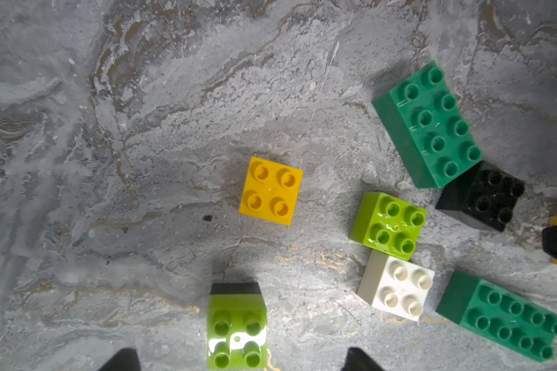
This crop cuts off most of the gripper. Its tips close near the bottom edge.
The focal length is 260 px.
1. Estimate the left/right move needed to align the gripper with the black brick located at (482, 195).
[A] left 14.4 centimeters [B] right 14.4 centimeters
[B] right 14.4 centimeters
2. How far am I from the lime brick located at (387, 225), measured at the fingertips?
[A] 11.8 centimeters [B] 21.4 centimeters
[A] 11.8 centimeters
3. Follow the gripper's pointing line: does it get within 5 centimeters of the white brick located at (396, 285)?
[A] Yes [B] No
[B] No
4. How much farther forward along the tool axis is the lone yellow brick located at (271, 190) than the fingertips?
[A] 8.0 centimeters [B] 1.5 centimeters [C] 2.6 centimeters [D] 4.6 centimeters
[A] 8.0 centimeters
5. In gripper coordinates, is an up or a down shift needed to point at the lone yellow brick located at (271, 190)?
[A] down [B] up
[B] up
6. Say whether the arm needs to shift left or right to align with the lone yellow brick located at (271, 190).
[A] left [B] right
[B] right
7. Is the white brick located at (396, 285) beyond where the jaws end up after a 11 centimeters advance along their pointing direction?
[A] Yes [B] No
[B] No
